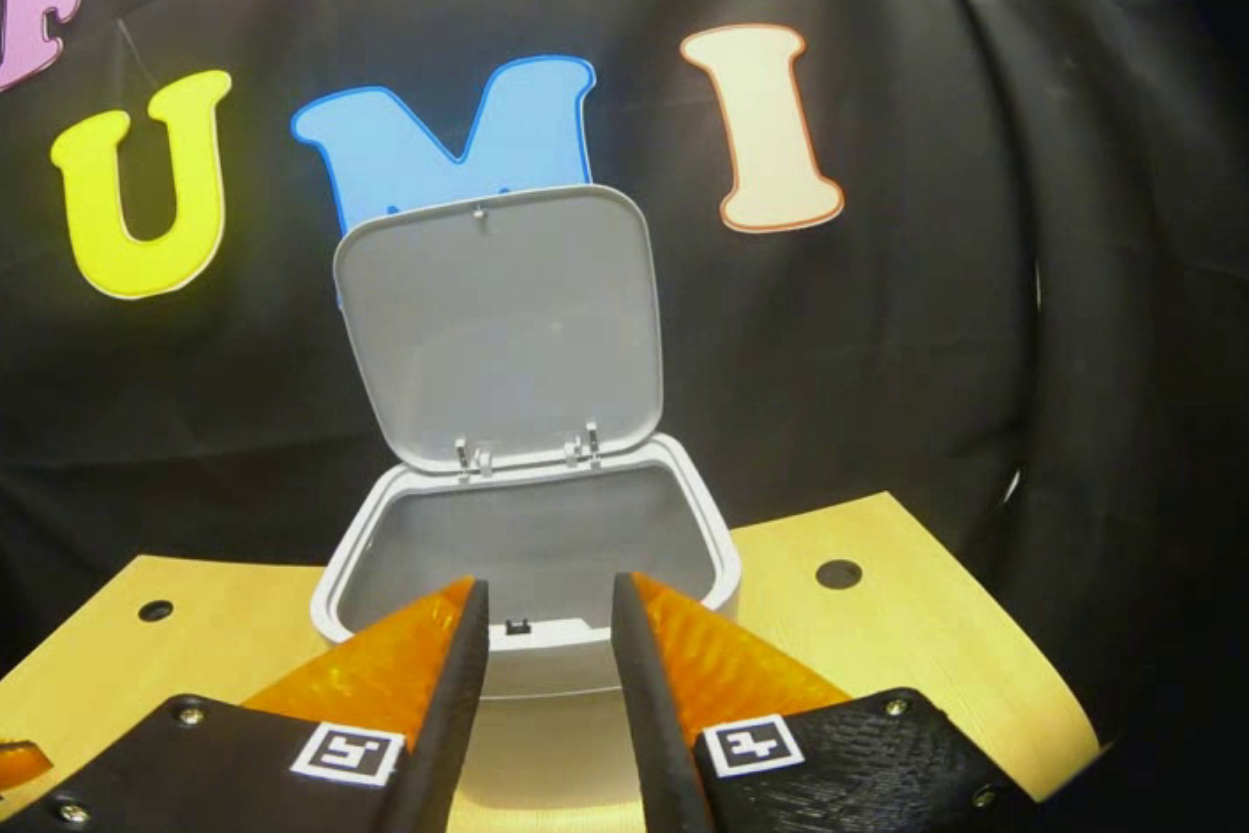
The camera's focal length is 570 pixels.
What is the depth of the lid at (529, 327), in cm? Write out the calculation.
Real size ≈ 19.4 cm
Edges: (355, 356), (656, 307)
Size in pixels = √((656 − 355)² + (356 − 307)²) = 305 px
Distance = focal length × real size ÷ size in pixels = 570 × 19.4 ÷ 305 = 36.3 cm
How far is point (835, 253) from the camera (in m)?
0.624
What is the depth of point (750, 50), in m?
0.556
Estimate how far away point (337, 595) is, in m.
0.246
